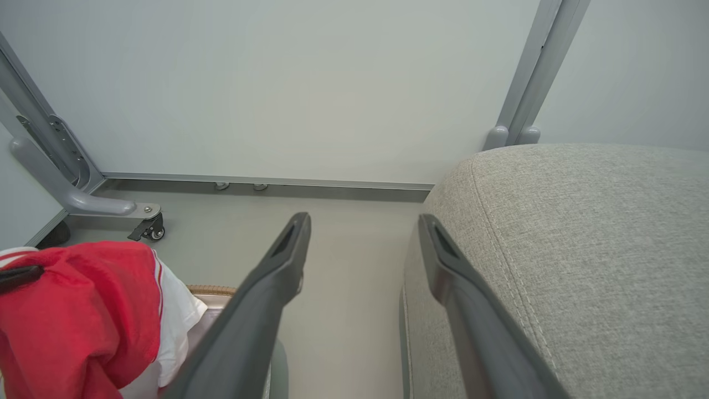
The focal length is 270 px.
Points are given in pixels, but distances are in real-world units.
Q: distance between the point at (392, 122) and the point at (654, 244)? Just about 436 millimetres.
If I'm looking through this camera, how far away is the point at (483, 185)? About 261 millimetres from the camera.
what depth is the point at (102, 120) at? About 568 millimetres from the camera.
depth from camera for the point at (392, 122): Close to 548 millimetres.
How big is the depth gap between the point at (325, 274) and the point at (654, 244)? Looks like 380 millimetres.
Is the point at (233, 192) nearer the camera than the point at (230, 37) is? no
